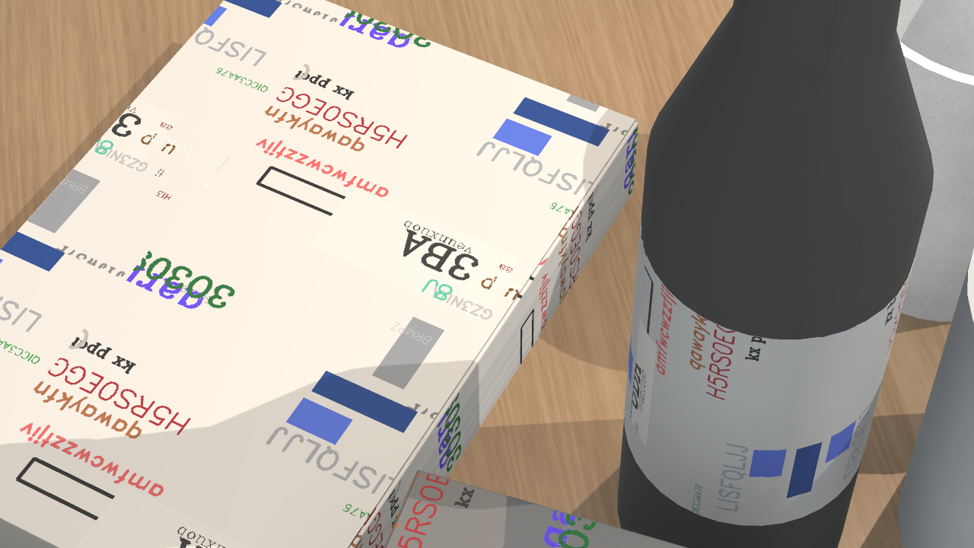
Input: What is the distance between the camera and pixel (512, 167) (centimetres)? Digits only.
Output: 55.0
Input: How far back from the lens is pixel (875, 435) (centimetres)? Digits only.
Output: 53.1
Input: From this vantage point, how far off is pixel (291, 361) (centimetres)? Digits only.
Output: 50.8
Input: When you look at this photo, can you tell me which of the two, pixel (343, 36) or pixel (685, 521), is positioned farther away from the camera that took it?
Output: pixel (343, 36)
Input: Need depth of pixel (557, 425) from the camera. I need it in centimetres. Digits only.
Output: 53.4
